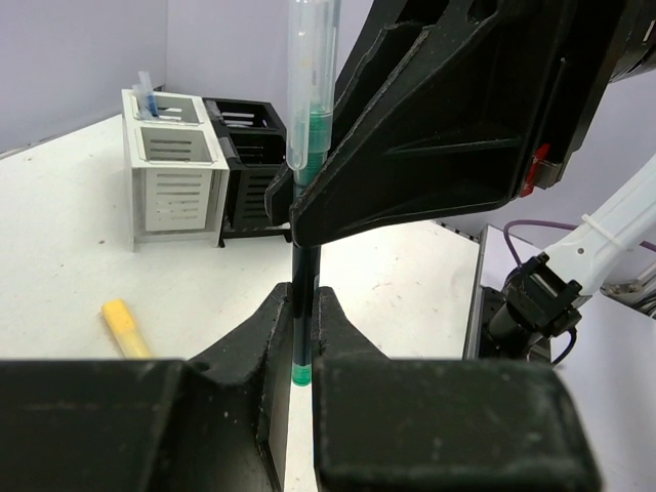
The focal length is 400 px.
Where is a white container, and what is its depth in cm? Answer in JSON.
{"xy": [176, 166], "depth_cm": 45.1}
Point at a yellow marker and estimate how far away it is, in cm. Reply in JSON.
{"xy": [121, 323], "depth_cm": 41.9}
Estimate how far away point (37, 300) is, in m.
0.429
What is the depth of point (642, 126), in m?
0.612
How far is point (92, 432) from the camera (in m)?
0.030
